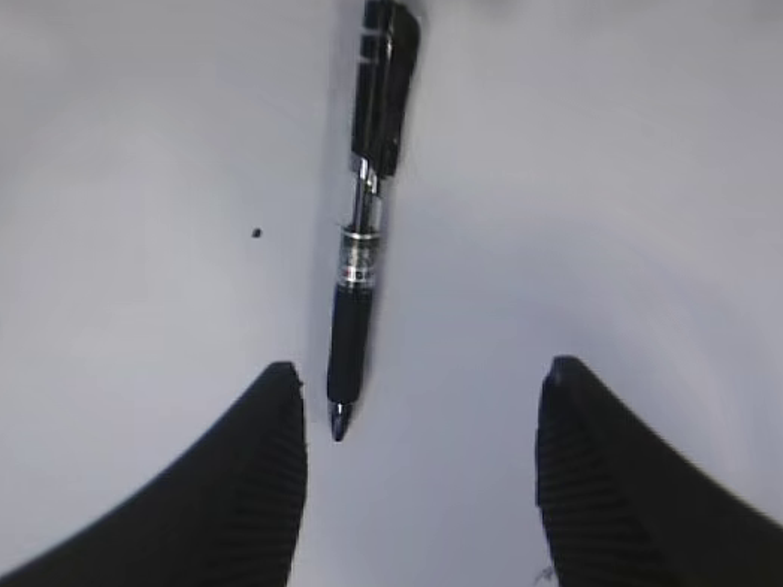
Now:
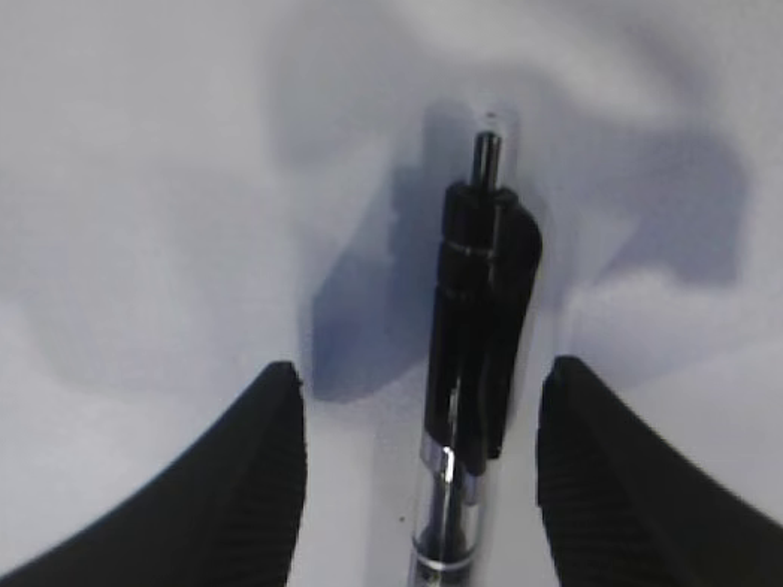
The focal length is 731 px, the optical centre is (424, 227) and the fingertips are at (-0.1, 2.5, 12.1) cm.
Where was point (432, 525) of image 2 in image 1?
[354, 216]
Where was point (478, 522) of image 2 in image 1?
[383, 214]
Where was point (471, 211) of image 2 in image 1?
[379, 9]
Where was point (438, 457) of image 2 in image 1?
[357, 164]
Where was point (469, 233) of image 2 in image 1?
[378, 22]
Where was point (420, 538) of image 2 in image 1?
[346, 222]
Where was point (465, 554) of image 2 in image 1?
[373, 232]
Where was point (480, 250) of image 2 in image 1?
[383, 33]
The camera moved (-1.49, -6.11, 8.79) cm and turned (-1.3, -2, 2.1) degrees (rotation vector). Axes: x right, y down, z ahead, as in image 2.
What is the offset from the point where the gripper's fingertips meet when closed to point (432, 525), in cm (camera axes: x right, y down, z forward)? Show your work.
Match in image 1: (354, 216)
Lens distortion: small
With the camera's turn undone = (354, 216) rotated by (1.3, 2, -2.1) degrees = (379, 202)
Disparity in y = 202 - 525 = -323 px
Pixels from centre = 202 - 227 = -25 px
Depth = (focal length * move down - pixels from centre * move ahead) / disparity = (731 * (-6.11) - (-25) * 8.79) / (-323) = (-4466.41 - (-219.75)) / (-323) = -4246.66 / (-323) = 13.1 cm
Right of the camera = (x - centre x) * depth / focal length = (432 - 424) * 13.1 / 731 = 0.1 cm
Down from the camera = (y - centre y) * depth / focal length = (525 - 227) * 13.1 / 731 = 5.3 cm
Offset = (right, down, depth) - fingertips = (0.1, 5.3, 13.1) - (-0.1, 2.5, 12.1) = (0.2, 2.8, 1.0) cm
Between the fingers? no
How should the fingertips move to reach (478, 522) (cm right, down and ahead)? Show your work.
Match in image 1: (383, 214)
Lens distortion: small
With the camera's turn undone = (383, 214) rotated by (1.3, 2, -2.1) degrees = (408, 198)
Disparity in y = 198 - 522 = -324 px
Pixels from centre = 198 - 227 = -29 px
Depth = (focal length * move down - pixels from centre * move ahead) / disparity = (731 * (-6.11) - (-29) * 8.79) / (-324) = (-4466.41 - (-254.91)) / (-324) = -4211.5 / (-324) = 13.0 cm
Right of the camera = (x - centre x) * depth / focal length = (478 - 424) * 13.0 / 731 = 1.0 cm
Down from the camera = (y - centre y) * depth / focal length = (522 - 227) * 13.0 / 731 = 5.2 cm
Offset = (right, down, depth) - fingertips = (1.0, 5.2, 13.0) - (-0.1, 2.5, 12.1) = (1.1, 2.7, 0.9) cm
Between the fingers? no
